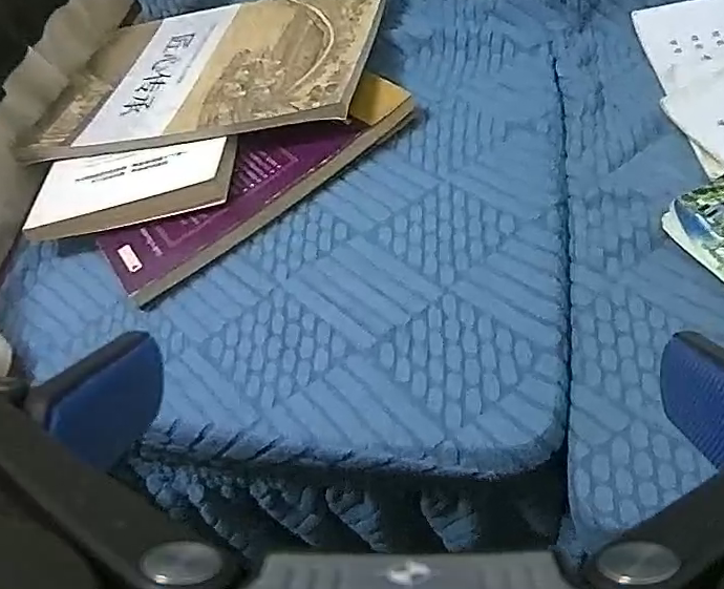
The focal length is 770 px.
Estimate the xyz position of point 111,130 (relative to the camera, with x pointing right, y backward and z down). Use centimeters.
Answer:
(-16.9, -49.7, -10.4)

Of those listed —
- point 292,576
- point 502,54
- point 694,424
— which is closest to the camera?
point 292,576

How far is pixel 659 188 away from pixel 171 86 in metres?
0.329

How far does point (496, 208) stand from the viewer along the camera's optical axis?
0.415 m

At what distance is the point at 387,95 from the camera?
1.533ft

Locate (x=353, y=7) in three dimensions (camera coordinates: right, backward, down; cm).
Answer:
(-0.8, -52.5, -20.0)

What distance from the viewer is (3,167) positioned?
494mm

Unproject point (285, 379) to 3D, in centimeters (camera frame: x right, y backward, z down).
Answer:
(-3.8, -38.5, 4.3)

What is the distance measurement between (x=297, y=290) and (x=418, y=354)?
0.265ft

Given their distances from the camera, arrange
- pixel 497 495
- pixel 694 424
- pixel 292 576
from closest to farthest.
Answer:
pixel 292 576, pixel 694 424, pixel 497 495

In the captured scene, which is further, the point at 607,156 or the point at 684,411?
the point at 607,156

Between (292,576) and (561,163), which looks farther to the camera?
(561,163)

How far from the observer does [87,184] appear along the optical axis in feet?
1.559

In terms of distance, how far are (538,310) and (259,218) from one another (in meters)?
0.168

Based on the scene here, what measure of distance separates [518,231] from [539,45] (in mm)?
157

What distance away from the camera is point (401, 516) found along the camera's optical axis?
41.1 cm

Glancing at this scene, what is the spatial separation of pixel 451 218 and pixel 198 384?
0.160 m

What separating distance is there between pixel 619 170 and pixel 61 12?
439mm

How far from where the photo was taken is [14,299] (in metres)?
0.462

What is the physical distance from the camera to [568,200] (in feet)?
1.348

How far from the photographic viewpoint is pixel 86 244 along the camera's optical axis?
47.3 cm

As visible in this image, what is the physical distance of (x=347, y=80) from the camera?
1.480 ft
